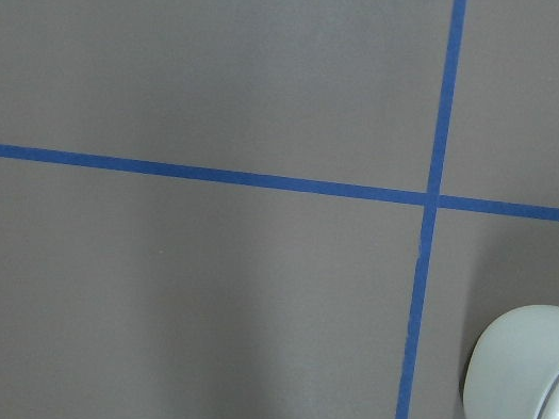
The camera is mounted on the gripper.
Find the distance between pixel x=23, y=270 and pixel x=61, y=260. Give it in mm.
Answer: 32mm
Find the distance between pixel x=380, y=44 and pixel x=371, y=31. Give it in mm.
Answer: 12mm
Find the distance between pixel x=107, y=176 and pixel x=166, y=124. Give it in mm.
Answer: 63mm
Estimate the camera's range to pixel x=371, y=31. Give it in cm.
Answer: 38.6cm
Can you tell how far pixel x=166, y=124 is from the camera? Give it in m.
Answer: 0.393m
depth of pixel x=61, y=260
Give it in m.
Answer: 0.398m
